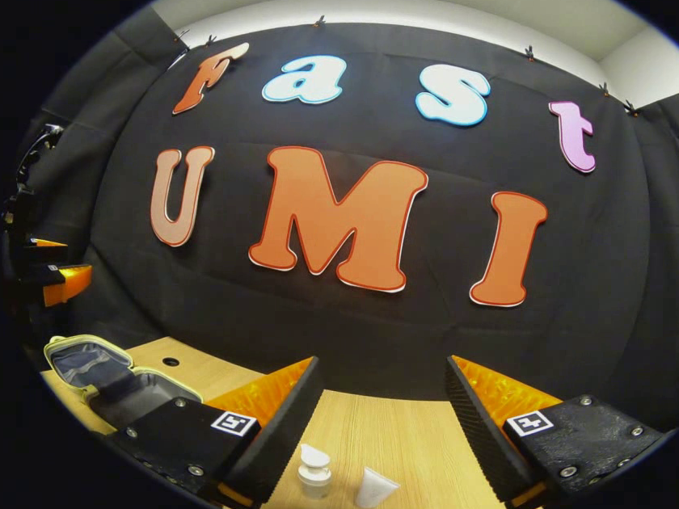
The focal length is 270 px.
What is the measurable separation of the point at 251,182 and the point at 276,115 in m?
0.209

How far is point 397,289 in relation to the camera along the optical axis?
53.7cm

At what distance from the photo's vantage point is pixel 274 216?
56.2 centimetres

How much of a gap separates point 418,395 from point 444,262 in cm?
41.9

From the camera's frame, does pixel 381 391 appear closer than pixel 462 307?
No

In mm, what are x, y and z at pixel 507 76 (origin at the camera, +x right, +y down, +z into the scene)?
(465, -603, 463)

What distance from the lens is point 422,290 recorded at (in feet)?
1.755

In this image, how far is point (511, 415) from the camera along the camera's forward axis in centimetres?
6.4

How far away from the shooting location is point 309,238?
21.79 inches

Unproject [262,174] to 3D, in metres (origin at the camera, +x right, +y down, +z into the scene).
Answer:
(-0.187, -0.208, 0.566)

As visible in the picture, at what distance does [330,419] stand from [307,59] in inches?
42.95

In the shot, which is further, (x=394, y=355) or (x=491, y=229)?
(x=394, y=355)

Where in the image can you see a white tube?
[374,486]

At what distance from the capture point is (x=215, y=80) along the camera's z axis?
0.593 meters

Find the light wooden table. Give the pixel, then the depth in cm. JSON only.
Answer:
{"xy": [394, 426], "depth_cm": 48.5}

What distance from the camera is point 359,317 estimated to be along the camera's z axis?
0.562 metres

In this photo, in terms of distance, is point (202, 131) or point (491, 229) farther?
point (202, 131)

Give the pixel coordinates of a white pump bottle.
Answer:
(314, 470)

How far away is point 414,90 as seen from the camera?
50.9 centimetres

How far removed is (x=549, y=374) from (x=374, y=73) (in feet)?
3.632
